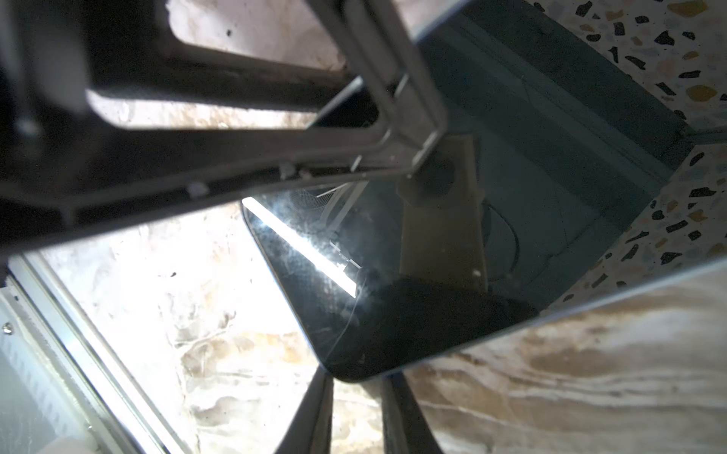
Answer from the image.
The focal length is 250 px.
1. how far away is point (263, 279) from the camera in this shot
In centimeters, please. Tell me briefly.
About 11.2 cm.
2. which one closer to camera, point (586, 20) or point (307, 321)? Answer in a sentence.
The closer one is point (586, 20).
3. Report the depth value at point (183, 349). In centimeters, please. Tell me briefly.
14.0 cm or so.
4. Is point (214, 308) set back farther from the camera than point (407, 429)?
Yes.
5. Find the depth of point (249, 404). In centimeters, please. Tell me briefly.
Roughly 12.8 cm from the viewpoint.
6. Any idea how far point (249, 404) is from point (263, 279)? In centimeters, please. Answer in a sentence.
They're about 6.5 cm apart.
